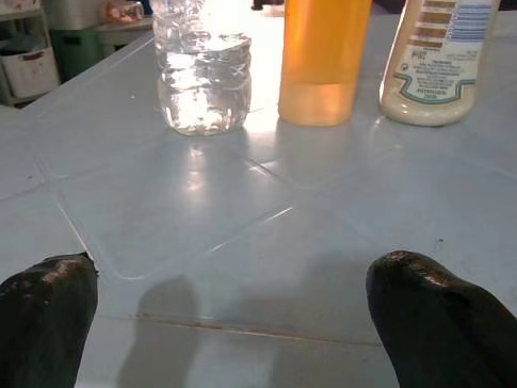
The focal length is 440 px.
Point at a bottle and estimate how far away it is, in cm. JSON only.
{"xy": [429, 89], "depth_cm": 28.1}
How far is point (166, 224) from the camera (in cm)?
20.7
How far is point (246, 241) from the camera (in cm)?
19.2
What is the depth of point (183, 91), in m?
0.28
